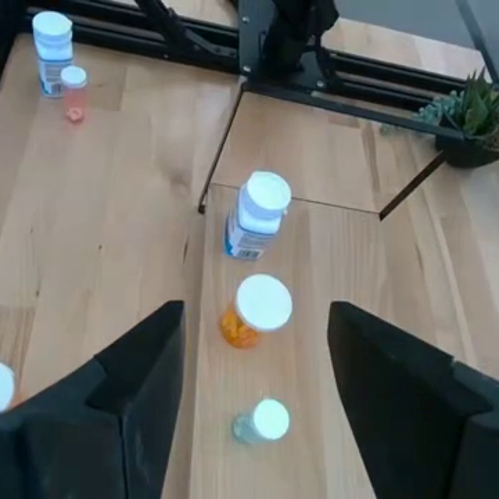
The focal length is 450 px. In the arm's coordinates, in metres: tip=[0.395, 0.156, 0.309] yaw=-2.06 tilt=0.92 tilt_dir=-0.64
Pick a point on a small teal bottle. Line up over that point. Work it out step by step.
Small teal bottle: at (264, 419)
Spot straight below the gripper: (151, 461)
Offset right in the picture: about 0.068 m
Offset up in the picture: about 0.018 m
Picture right, in the arm's axes = (cos(yaw), sin(yaw)) = (cos(-2.06), sin(-2.06)) = (-0.470, -0.883)
Picture up, in the arm's axes = (-sin(yaw), cos(yaw)) = (0.883, -0.470)
Move = offset right * picture right + offset up * picture up = 0.068 * (-0.470, -0.883) + 0.018 * (0.883, -0.470) = (-0.016, -0.069) m
Goal = tip + move = (0.395, 0.156) + (-0.016, -0.069) = (0.379, 0.087) m
Distance to move = sqrt((-0.016)^2 + (-0.069)^2) = 0.071 m
Lined up to begin with (within 0.02 m)? 0.071 >= 0.02, so no
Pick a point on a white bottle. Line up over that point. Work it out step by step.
White bottle: at (254, 215)
Spot straight below the gripper: (151, 461)
Offset right in the picture: about 0.065 m
Offset up in the picture: about 0.180 m
Picture right, in the arm's axes = (cos(yaw), sin(yaw)) = (cos(-2.06), sin(-2.06)) = (-0.470, -0.883)
Picture up, in the arm's axes = (-sin(yaw), cos(yaw)) = (0.883, -0.470)
Move = offset right * picture right + offset up * picture up = 0.065 * (-0.470, -0.883) + 0.180 * (0.883, -0.470) = (0.128, -0.142) m
Goal = tip + move = (0.395, 0.156) + (0.128, -0.142) = (0.523, 0.014) m
Distance to move = sqrt(0.128^2 + (-0.142)^2) = 0.191 m
Lined up to begin with (within 0.02 m)? 0.191 >= 0.02, so no
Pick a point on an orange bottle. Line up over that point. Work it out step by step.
Orange bottle: at (252, 312)
Spot straight below the gripper: (151, 461)
Offset right in the picture: about 0.061 m
Offset up in the picture: about 0.094 m
Picture right, in the arm's axes = (cos(yaw), sin(yaw)) = (cos(-2.06), sin(-2.06)) = (-0.470, -0.883)
Picture up, in the arm's axes = (-sin(yaw), cos(yaw)) = (0.883, -0.470)
Move = offset right * picture right + offset up * picture up = 0.061 * (-0.470, -0.883) + 0.094 * (0.883, -0.470) = (0.054, -0.098) m
Goal = tip + move = (0.395, 0.156) + (0.054, -0.098) = (0.449, 0.058) m
Distance to move = sqrt(0.054^2 + (-0.098)^2) = 0.112 m
Lined up to begin with (within 0.02 m)? 0.112 >= 0.02, so no
